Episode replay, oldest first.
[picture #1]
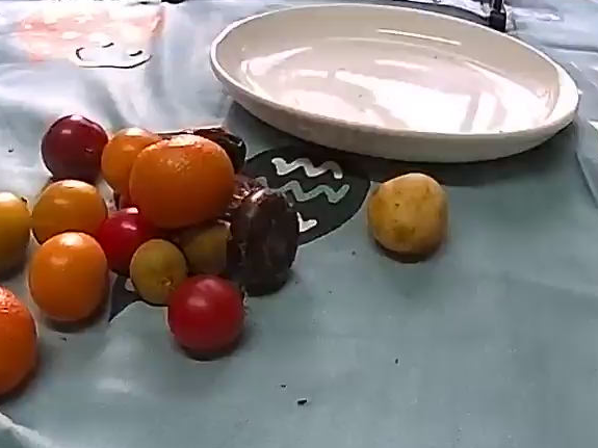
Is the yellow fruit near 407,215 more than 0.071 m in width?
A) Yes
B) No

B) No

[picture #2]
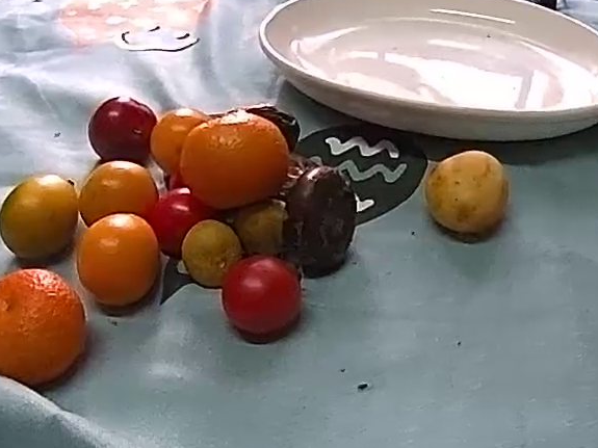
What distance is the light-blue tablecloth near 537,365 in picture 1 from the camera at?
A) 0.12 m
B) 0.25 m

B) 0.25 m

